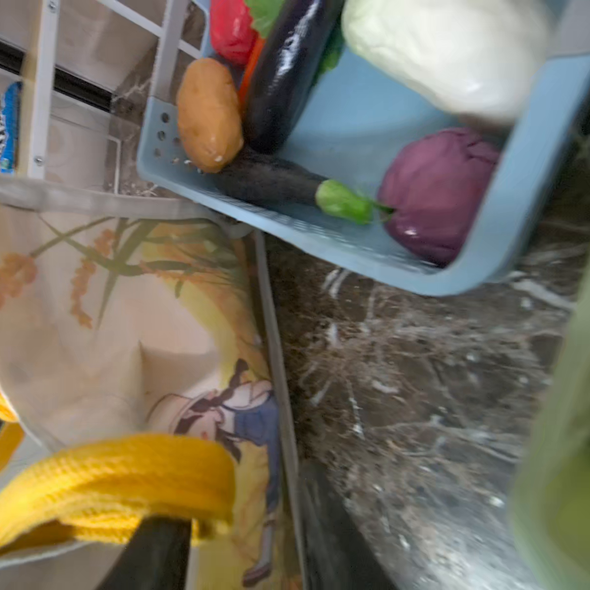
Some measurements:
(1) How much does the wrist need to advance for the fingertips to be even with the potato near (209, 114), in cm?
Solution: Close to 21.0 centimeters.
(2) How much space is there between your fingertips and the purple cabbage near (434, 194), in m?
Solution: My estimate: 0.122 meters.
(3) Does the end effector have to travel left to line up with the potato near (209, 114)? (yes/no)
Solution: yes
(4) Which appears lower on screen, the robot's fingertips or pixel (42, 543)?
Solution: Pixel (42, 543) is lower in the photo.
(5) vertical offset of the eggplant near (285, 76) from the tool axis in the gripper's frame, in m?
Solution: It's 0.109 meters up.
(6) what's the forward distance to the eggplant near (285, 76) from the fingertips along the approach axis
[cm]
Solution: 19.2 centimeters more.
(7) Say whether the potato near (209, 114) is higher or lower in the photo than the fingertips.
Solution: In the photo, the potato near (209, 114) appears higher than the fingertips.
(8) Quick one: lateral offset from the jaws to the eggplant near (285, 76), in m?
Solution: Probably 0.029 meters to the right.
